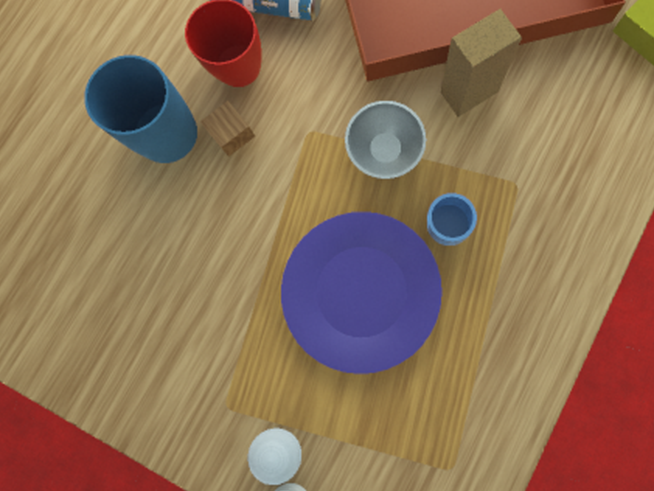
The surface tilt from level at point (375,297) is 0°.
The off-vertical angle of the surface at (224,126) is 90°.
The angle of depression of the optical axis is 80°.
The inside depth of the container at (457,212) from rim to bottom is 4.0 centimeters.
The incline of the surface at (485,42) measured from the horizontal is 0°.
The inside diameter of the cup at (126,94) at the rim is 8.1 centimeters.
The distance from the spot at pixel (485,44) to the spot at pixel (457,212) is 21.2 centimeters.
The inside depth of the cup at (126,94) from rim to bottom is 12.9 centimeters.
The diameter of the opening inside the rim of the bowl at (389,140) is 8.8 centimeters.
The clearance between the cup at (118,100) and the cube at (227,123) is 1.0 centimeters.
